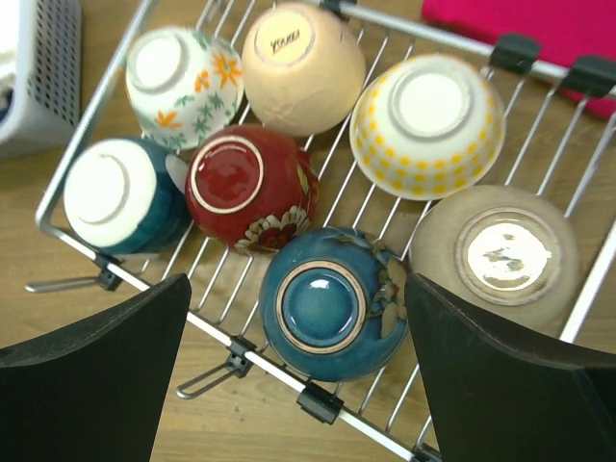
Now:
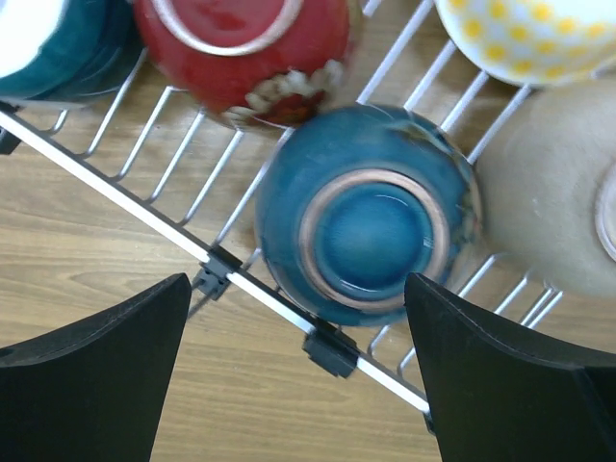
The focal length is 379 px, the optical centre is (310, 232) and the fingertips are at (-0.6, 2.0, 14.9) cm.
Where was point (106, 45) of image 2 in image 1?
[171, 218]
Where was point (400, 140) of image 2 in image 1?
[333, 243]
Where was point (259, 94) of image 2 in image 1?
[251, 231]
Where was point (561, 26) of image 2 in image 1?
[419, 165]
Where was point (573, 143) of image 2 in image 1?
[440, 229]
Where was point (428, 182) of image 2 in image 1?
[349, 264]
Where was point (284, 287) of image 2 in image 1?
[282, 356]
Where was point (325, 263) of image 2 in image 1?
[293, 324]
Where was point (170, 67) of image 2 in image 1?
[205, 226]
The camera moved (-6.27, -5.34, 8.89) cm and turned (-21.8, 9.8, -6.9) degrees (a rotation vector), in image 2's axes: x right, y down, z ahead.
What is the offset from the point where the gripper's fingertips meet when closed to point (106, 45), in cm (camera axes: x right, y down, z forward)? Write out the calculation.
Match in image 1: (171, 218)
Lens distortion: small, but the shift is too small to rely on once the turn is undone
Depth by eye ≈ 18.4 cm
Right of the camera ≈ -10.1 cm
Down from the camera ≈ -9.2 cm
From the fingertips = (right, down, depth) − fingertips = (-10.1, -9.2, 18.4) − (-0.6, 2.0, 14.9) = (-9.5, -11.2, 3.5) cm
Is that point where the fingertips would close? no
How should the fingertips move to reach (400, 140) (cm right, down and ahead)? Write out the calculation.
Match in image 1: (333, 243)
Lens distortion: small
Corrected for the turn = (333, 243) rotated by (21.8, -9.8, 6.9) degrees = (274, 92)
Parallax in x = 274 − 400 = -126 px
Pixels from centre = 274 − 310 = -36 px
Depth = (focal length × move right − pixels from centre × move ahead) / parallax = (379 × (-6.27) − (-36) × 8.89) / (-126) = (-2376.33 − (-320.04)) / (-126) = -2056.29 / (-126) = 16.3 cm
Right of the camera = (x − centre x) × depth / focal length = (400 − 310) × 16.3 / 379 = 3.9 cm
Down from the camera = (y − centre y) × depth / focal length = (140 − 232) × 16.3 / 379 = -4.0 cm
From the fingertips = (right, down, depth) − fingertips = (3.9, -4.0, 16.3) − (-0.6, 2.0, 14.9) = (4.5, -6.0, 1.4) cm
Is that point where the fingertips would close? no
